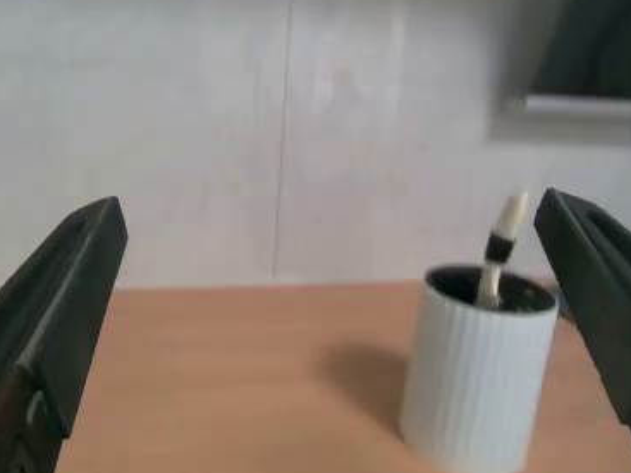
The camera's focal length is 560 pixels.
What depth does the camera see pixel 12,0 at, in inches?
32.4
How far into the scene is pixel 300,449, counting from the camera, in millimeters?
625
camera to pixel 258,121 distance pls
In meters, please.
0.998
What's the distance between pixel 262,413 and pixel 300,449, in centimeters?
7.9
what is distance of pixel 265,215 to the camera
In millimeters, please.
1057
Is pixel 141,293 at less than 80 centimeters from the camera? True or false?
false
